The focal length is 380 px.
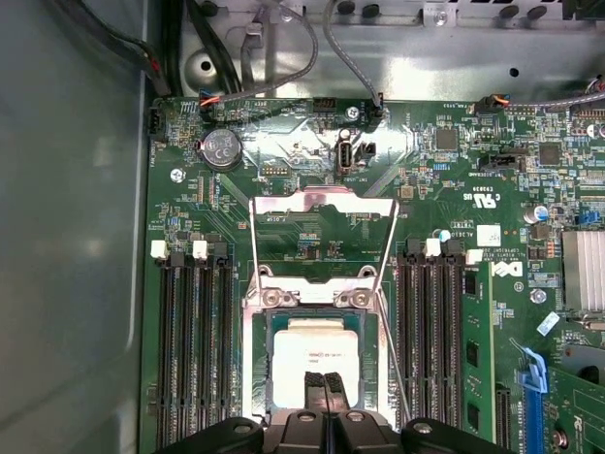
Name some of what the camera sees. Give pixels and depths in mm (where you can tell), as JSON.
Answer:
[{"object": "case wall", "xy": [71, 236], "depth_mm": 141}, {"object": "heatsink", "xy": [586, 269], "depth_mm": 197}, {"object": "cpu cover", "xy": [322, 198]}, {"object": "coin battery", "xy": [222, 146], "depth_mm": 203}]

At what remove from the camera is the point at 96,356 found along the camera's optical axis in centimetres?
16.0

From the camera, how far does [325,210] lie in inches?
8.06

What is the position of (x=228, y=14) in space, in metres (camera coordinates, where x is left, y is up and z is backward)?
(0.045, 0.129, -0.232)

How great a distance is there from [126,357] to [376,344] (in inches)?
4.97

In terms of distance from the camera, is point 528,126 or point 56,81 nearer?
point 56,81

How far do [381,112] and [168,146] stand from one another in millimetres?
115

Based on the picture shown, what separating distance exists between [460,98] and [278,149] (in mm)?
114

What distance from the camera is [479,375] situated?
0.591ft

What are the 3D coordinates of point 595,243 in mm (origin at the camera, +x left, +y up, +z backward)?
(-153, -9, -198)

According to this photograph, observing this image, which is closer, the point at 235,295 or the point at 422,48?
the point at 235,295

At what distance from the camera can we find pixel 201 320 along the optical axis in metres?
0.198

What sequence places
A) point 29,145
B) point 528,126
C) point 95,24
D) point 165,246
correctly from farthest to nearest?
point 528,126 → point 165,246 → point 95,24 → point 29,145

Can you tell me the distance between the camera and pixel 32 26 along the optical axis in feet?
0.393

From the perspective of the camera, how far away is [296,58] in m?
0.228

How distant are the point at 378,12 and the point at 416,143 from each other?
8.7 cm

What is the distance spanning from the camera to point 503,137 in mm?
213

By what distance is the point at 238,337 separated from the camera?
200 mm
